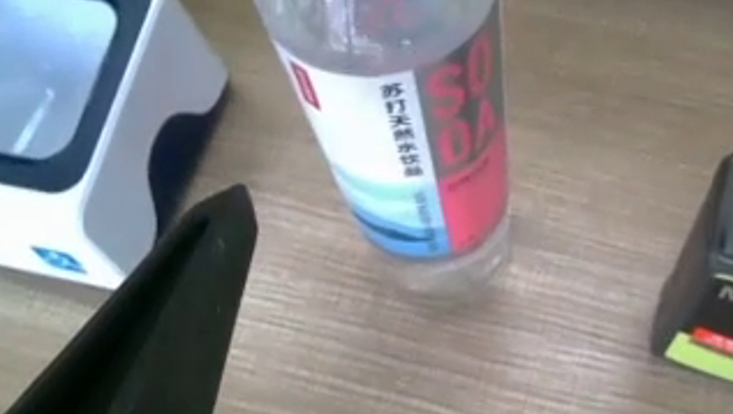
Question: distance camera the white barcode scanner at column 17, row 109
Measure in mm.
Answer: About 310 mm.

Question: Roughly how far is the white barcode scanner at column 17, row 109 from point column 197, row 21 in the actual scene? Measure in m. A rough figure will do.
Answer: About 0.11 m.

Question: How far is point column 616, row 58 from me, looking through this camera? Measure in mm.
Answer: About 343 mm.

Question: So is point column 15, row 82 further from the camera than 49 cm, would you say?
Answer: No.

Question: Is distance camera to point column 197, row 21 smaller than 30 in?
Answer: Yes.

